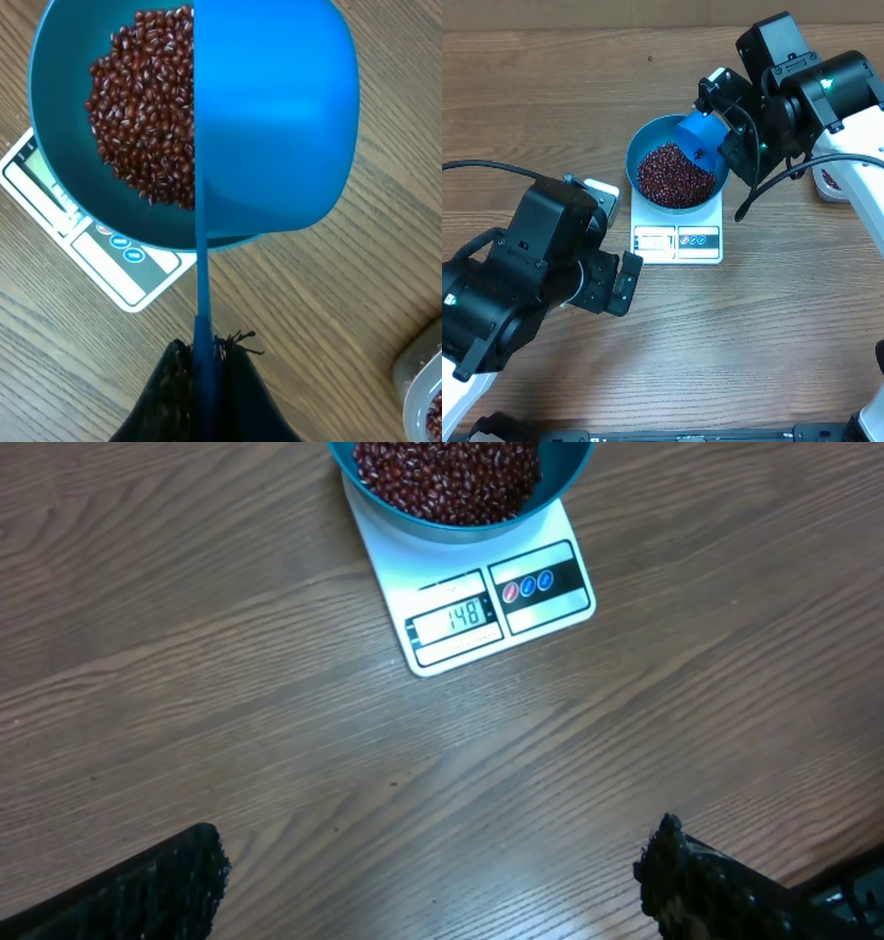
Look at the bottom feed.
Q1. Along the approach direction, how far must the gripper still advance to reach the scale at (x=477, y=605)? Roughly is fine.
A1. 0.26 m.

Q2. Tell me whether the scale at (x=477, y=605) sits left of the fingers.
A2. No.

